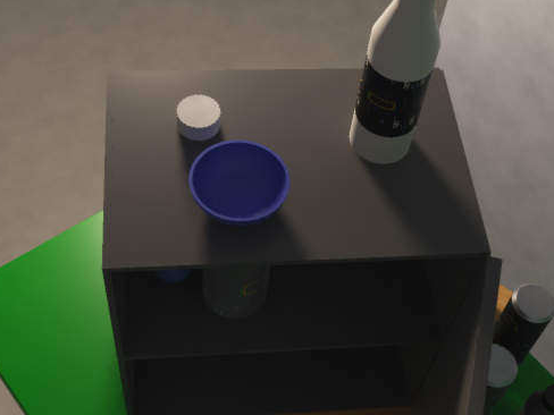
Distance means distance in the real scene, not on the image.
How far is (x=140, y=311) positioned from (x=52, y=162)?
4.835ft

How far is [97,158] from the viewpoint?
2.354 meters

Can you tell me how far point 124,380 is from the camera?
3.147ft

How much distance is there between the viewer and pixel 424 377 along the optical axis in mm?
1027

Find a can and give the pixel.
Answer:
(523,320)

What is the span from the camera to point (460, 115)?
5.281 feet

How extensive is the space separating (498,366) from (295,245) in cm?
33.3

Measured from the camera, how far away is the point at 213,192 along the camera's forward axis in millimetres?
819

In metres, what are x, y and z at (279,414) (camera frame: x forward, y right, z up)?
(1.082, 0.004, -0.250)

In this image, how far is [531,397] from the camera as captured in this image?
1026 mm

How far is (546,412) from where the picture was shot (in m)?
1.001

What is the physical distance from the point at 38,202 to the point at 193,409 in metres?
1.315

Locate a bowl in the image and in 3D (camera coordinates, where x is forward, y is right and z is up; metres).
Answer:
[238,181], at (0.828, -0.035, 0.024)

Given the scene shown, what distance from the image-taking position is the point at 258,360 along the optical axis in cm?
111.5

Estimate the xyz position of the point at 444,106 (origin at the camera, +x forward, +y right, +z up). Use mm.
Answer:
(905, 170, 103)

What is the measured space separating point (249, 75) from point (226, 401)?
1.337 ft

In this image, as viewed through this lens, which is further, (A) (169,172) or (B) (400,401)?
(B) (400,401)
